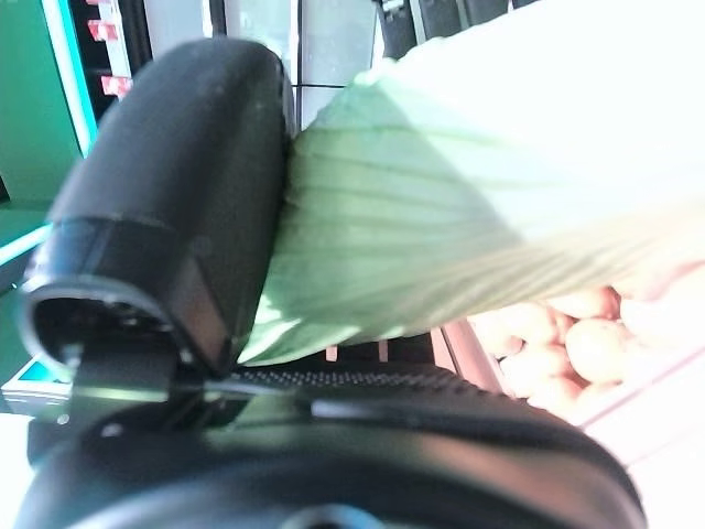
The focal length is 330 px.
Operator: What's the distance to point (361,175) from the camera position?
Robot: about 8.6 cm
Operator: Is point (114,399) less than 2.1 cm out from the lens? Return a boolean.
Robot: false
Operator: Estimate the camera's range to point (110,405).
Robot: about 5.2 cm
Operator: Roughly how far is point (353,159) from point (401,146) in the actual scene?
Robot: about 1.3 cm
